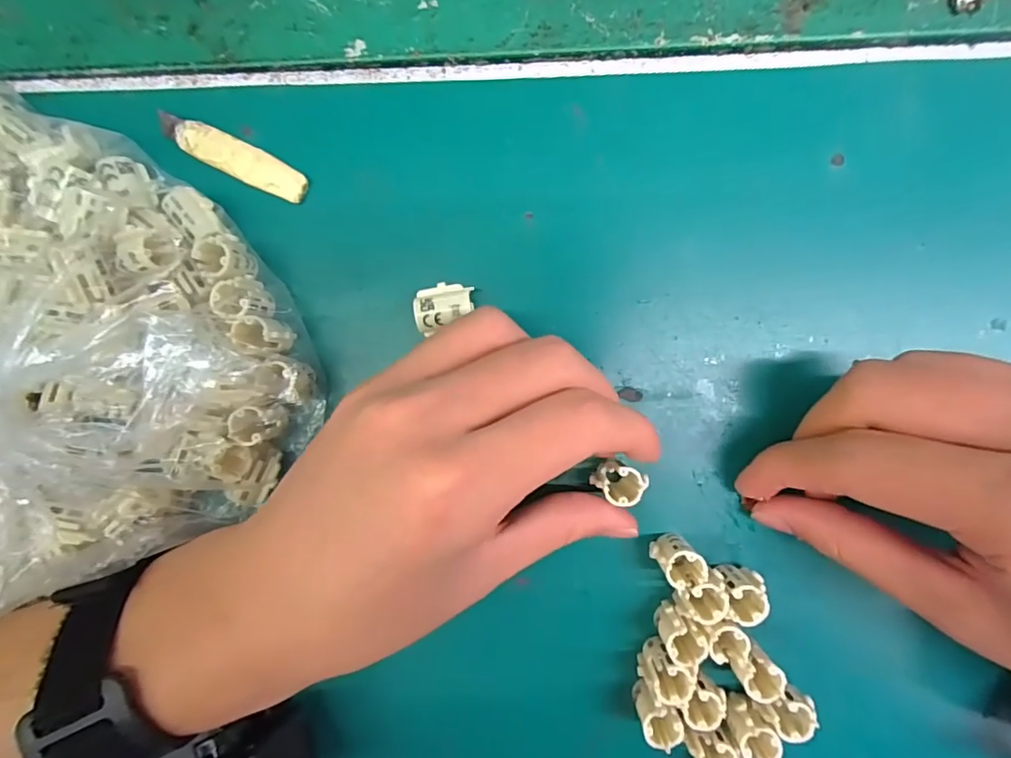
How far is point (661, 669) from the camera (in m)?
0.188
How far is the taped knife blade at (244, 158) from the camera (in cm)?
19.9
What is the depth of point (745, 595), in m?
0.185
